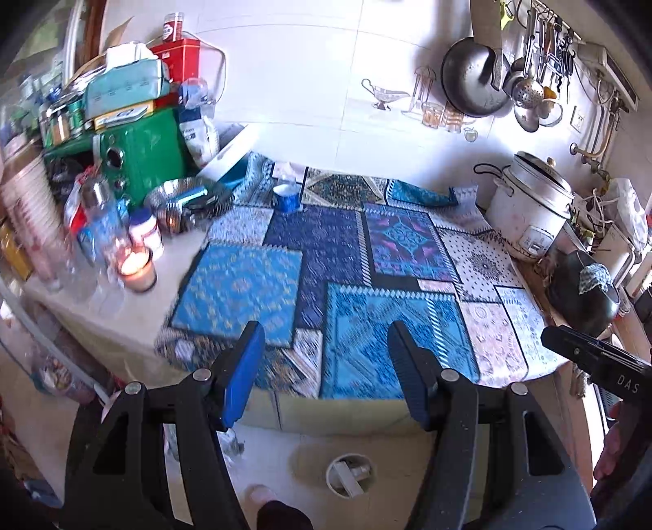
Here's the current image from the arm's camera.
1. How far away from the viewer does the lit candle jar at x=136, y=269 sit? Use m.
0.32 metres
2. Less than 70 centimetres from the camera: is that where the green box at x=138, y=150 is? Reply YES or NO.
YES
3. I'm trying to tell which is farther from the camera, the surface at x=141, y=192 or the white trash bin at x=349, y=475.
the white trash bin at x=349, y=475
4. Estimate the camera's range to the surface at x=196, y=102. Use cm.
40 centimetres
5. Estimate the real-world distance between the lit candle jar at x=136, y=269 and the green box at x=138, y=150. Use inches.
10 inches
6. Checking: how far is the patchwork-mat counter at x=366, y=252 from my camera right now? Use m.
0.50 metres
